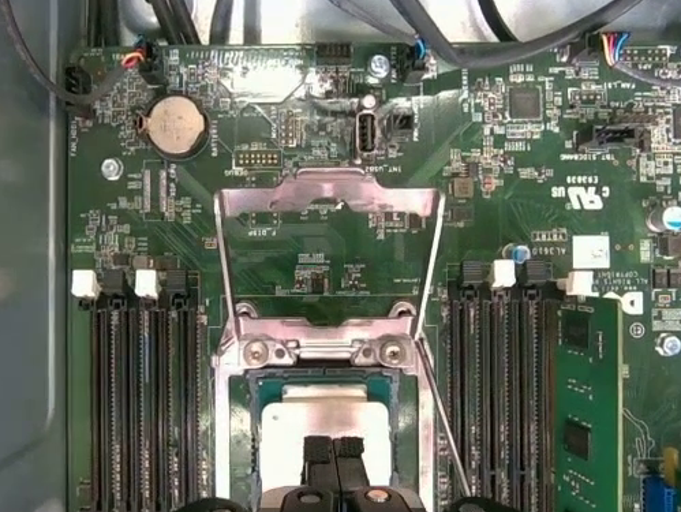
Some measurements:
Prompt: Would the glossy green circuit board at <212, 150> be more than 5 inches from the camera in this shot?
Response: Yes.

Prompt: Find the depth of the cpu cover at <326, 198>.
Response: It's roughly 7.3 inches from the lens.

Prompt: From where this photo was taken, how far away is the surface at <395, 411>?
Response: I'd say 7.4 inches.

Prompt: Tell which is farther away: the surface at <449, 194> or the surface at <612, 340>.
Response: Farther: the surface at <449, 194>

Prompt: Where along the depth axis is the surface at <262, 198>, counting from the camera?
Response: 7.2 inches.

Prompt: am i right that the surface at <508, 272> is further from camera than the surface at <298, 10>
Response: No.

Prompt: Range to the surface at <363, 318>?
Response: Roughly 7.3 inches.

